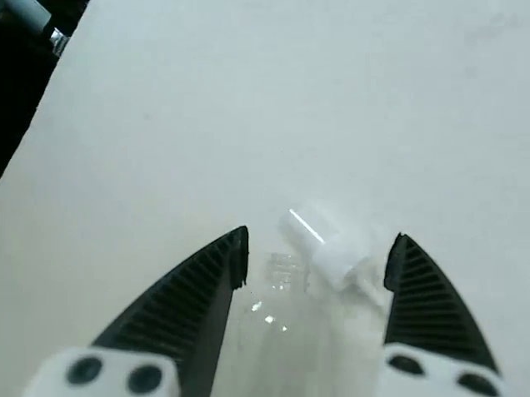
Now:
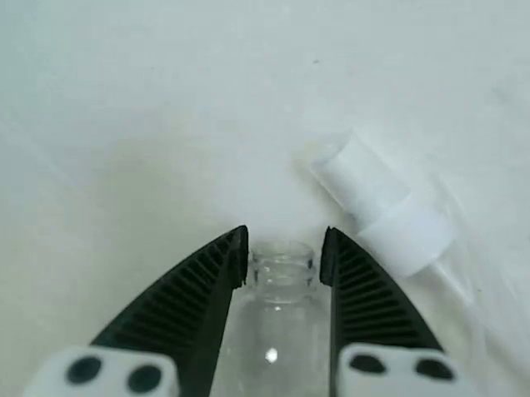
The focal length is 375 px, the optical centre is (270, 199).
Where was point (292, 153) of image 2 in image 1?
[277, 217]
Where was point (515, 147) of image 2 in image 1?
[415, 205]
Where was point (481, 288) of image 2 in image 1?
hidden
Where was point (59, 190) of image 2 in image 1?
[136, 251]
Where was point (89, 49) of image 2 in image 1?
[162, 163]
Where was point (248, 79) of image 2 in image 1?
[251, 174]
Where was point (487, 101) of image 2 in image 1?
[393, 178]
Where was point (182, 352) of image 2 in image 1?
on the gripper
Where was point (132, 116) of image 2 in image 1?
[184, 201]
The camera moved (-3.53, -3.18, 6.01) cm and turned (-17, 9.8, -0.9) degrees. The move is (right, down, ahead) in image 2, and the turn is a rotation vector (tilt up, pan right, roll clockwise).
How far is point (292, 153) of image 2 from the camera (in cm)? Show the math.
Same point in image 1: (277, 217)
Lens distortion: small
Without the rotation = (277, 217) rotated by (17, -9.8, 0.9) degrees = (212, 103)
Parallax in x = 212 - 292 = -80 px
Pixels from centre = 212 - 270 = -58 px
Depth = (focal length * move right - pixels from centre * move ahead) / parallax = (375 * (-3.53) - (-58) * 6.01) / (-80) = (-1323.75 - (-348.58)) / (-80) = -975.17 / (-80) = 12.2 cm
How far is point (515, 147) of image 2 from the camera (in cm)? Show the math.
Same point in image 1: (415, 205)
Lens distortion: small
Without the rotation = (415, 205) rotated by (17, -9.8, 0.9) degrees = (350, 95)
Parallax in x = 350 - 515 = -165 px
Pixels from centre = 350 - 270 = 80 px
Depth = (focal length * move right - pixels from centre * move ahead) / parallax = (375 * (-3.53) - 80 * 6.01) / (-165) = (-1323.75 - 480.8) / (-165) = -1804.55 / (-165) = 10.9 cm
